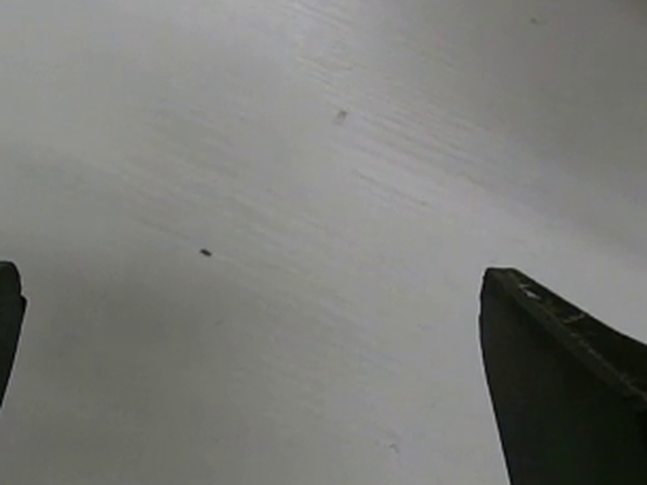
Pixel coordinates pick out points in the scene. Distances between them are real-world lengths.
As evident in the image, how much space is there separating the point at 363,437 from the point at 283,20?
153mm

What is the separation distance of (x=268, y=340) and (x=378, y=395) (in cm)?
4.6

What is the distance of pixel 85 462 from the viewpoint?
29.8cm

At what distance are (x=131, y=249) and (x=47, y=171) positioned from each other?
3.9cm

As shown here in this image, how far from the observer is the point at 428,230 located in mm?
297

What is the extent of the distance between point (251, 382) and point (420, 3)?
0.15 metres

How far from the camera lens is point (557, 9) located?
28.7 cm

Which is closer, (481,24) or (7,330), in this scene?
(7,330)

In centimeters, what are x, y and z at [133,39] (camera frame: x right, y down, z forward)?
(-6.3, -6.8, 27.0)

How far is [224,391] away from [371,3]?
0.478ft

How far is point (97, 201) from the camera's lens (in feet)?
0.92

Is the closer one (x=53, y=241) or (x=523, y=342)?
(x=523, y=342)

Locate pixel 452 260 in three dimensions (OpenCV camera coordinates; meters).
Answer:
(0.046, 0.006, 0.301)

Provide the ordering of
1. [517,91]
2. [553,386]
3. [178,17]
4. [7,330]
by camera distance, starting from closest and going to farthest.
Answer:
[553,386] < [7,330] < [178,17] < [517,91]

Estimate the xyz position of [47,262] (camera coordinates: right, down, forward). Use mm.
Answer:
(-95, 7, 281)

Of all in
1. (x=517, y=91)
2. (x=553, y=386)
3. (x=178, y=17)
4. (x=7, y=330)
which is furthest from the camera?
(x=517, y=91)

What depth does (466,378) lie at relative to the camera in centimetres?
31.1

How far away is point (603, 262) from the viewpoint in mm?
309

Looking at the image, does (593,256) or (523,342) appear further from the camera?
(593,256)

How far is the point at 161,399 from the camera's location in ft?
0.97

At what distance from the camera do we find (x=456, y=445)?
0.32 m

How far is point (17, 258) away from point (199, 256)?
0.204 ft

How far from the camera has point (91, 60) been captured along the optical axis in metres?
0.27
